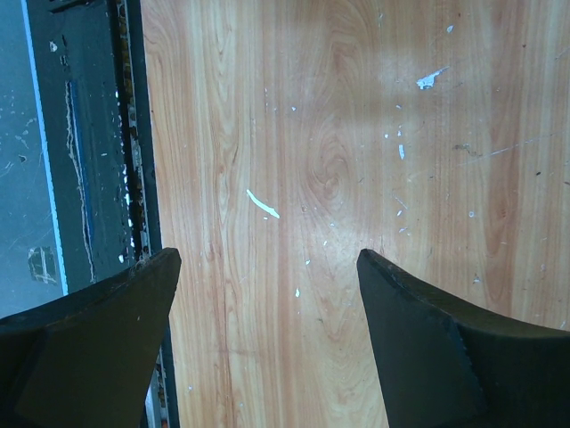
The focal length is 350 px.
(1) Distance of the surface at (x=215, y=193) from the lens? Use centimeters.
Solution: The surface at (x=215, y=193) lies at roughly 28.2 cm from the camera.
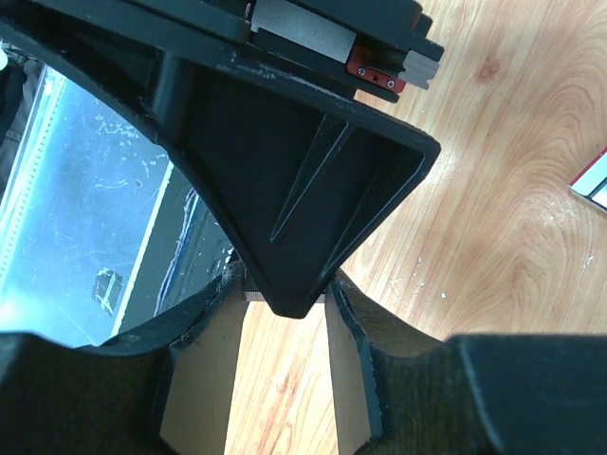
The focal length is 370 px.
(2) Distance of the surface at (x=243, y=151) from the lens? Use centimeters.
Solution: The surface at (x=243, y=151) lies at roughly 9.7 cm from the camera.
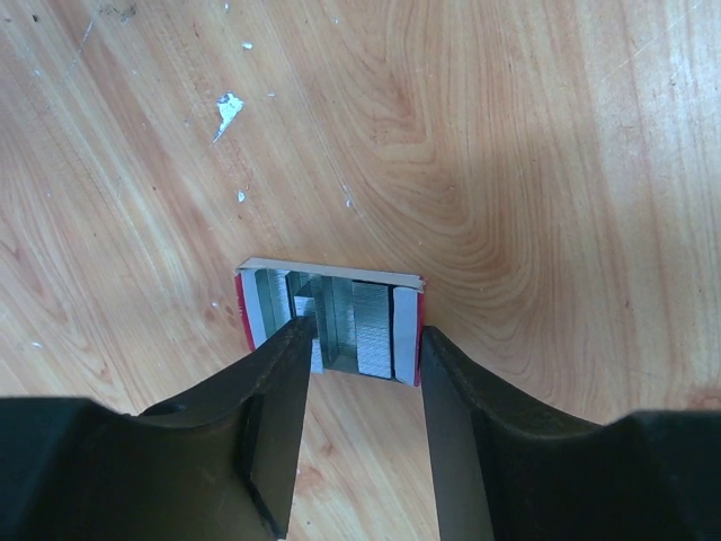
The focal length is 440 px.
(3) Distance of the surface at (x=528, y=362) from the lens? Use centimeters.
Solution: The surface at (x=528, y=362) lies at roughly 14.4 cm from the camera.
